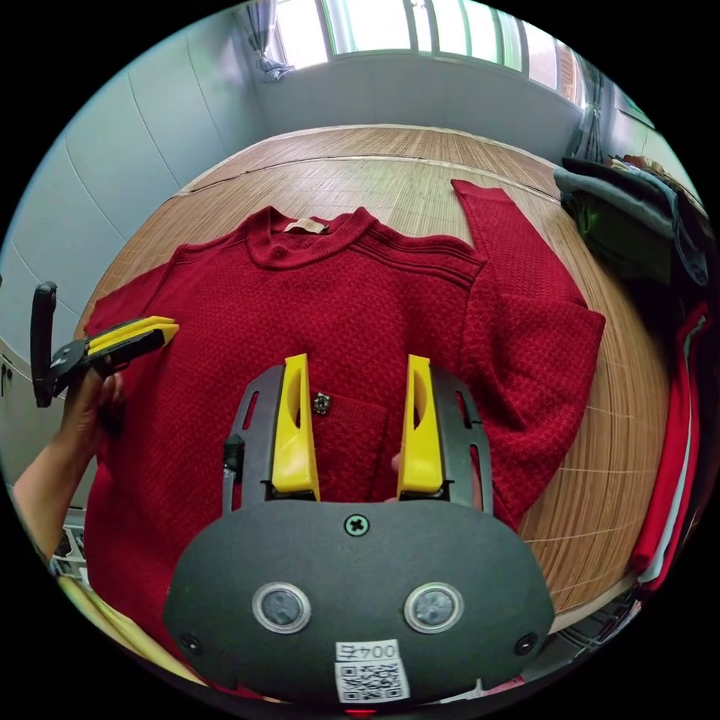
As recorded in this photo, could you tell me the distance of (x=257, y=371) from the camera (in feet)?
0.58

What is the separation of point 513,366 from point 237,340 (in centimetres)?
24.6

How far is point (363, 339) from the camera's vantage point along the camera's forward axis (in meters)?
0.17

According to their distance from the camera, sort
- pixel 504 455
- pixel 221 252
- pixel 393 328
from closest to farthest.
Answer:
pixel 504 455
pixel 393 328
pixel 221 252

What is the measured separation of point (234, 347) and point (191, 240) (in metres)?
0.34

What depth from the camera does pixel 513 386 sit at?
0.424 ft

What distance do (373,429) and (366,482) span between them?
38mm

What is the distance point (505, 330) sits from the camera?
0.15 m

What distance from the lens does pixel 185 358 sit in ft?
0.63

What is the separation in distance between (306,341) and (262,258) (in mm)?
141

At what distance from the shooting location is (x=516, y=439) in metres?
0.11

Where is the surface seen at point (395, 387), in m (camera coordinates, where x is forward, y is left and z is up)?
(0.156, -0.027, -0.020)

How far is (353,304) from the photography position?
0.19 meters

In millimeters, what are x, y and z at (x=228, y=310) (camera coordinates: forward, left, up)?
(207, 147, 56)

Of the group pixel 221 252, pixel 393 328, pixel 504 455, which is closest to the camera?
pixel 504 455

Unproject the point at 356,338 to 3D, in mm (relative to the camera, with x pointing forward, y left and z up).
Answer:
(177, 3, 18)

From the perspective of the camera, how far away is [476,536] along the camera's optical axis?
3.7 cm

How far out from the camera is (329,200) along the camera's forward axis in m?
0.28

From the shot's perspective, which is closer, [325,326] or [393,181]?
[325,326]

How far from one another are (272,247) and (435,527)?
29.1cm

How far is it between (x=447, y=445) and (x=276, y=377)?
81mm

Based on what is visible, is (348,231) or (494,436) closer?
(494,436)

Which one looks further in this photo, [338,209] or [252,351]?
[338,209]
